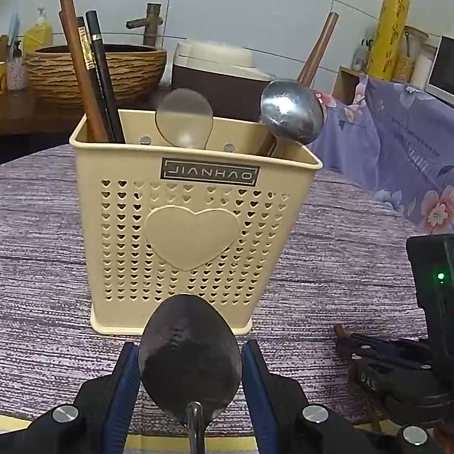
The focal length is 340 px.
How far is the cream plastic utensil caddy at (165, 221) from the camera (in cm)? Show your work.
Actual size ≈ 12.9 cm
Opposite edges: (82, 222), (294, 220)
Size in the image = sqrt((294 - 82)^2 + (222 - 220)^2) = 212 px
Depth = focal length * actual size / size in the image = 340 * 12.9 / 212 = 20.7 cm
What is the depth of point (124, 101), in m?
0.744
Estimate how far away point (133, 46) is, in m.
0.879
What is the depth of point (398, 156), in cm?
83.7
